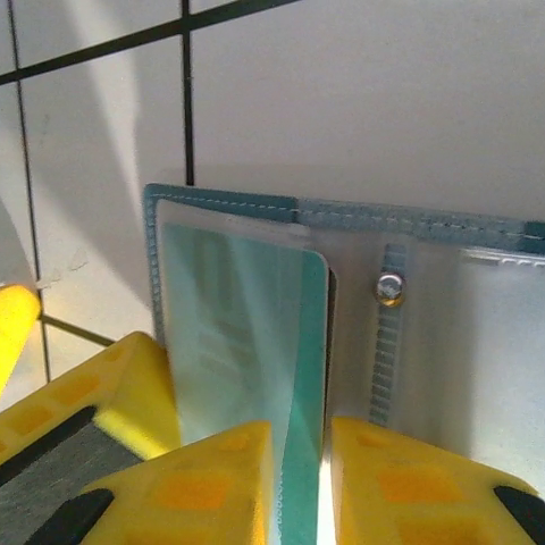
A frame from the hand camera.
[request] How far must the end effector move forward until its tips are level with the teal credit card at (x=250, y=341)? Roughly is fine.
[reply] Estimated 2 cm.
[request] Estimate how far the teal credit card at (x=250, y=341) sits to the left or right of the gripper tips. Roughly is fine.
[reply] Roughly 1 cm to the left for the teal credit card at (x=250, y=341).
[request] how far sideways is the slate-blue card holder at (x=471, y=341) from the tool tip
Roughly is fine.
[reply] I'd say 3 cm to the right.
